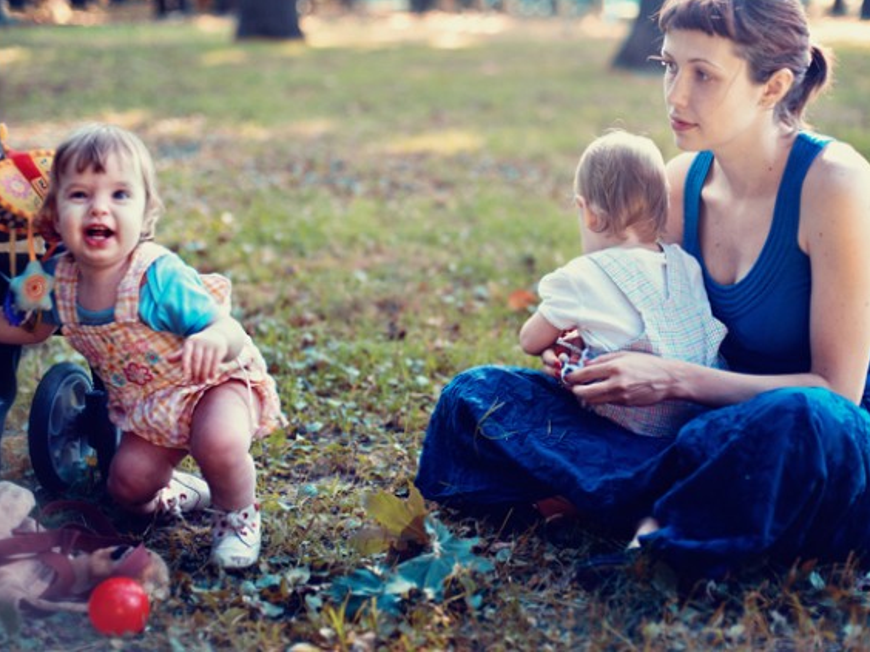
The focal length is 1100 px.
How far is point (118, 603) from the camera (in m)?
2.37
